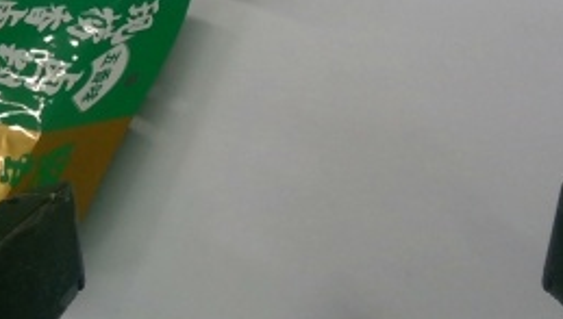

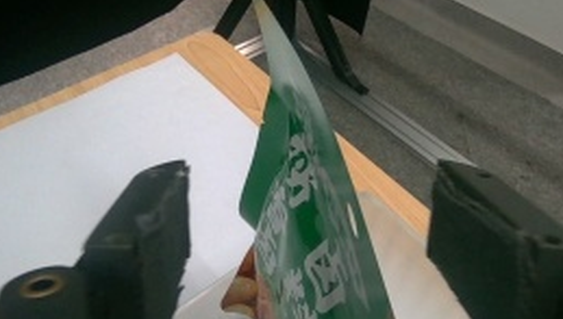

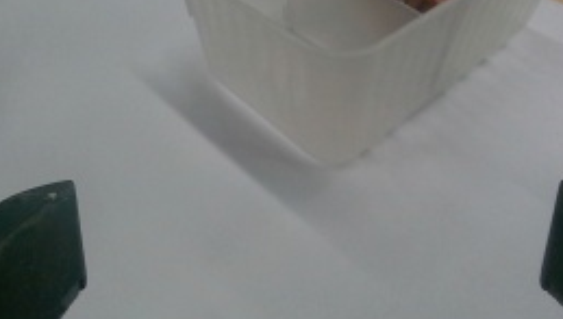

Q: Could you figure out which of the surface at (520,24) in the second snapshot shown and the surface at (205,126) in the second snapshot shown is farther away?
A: surface at (520,24) in the second snapshot shown
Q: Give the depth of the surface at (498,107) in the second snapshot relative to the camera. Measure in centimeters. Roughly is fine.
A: 140
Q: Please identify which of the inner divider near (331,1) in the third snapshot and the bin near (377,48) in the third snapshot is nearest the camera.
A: bin
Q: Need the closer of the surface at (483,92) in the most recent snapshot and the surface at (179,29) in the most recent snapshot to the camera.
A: surface at (483,92) in the most recent snapshot
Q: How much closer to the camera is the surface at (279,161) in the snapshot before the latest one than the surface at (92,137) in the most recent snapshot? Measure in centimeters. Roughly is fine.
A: 14
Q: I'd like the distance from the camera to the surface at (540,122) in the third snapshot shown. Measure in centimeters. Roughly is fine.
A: 30
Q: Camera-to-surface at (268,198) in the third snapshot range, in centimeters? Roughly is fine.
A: 27
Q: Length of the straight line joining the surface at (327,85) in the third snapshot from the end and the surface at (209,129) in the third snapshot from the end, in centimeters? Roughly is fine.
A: 6
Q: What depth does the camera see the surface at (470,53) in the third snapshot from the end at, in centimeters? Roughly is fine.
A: 22
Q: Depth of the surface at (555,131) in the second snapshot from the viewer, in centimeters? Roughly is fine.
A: 133
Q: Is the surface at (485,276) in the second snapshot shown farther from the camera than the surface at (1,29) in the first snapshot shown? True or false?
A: False.
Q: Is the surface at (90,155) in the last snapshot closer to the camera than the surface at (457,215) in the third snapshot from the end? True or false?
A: False.
